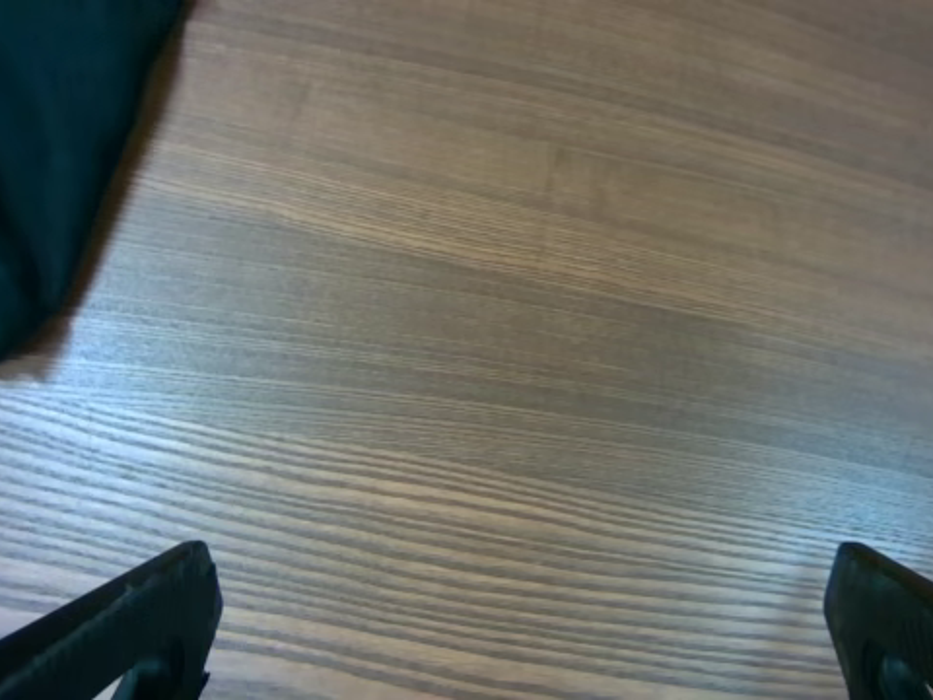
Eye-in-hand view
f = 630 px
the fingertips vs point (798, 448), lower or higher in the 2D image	lower
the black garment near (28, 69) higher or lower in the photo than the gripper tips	higher
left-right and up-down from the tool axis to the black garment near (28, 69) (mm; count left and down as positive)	[+264, -61]
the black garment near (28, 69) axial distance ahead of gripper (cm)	28.9
